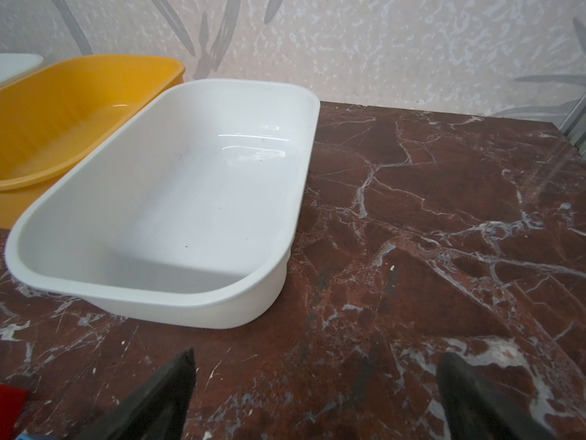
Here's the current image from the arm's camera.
### If the white tub near (159, 234) were pushed sideways toward the image's nearest edge, would it go right or left?
Left.

### Which way should the white tub near (159, 234) slide to get closer to the centre of the photo, right or left?
Right.

